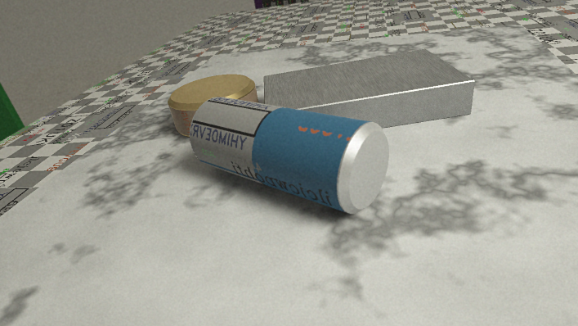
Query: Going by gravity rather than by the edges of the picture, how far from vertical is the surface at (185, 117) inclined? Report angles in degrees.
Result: 0°
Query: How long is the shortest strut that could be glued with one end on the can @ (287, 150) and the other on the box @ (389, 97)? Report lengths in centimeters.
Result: 0.9cm
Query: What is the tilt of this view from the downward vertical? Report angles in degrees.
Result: 61°
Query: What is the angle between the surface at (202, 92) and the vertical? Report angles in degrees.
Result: 90°
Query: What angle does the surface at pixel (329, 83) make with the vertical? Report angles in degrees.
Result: 90°
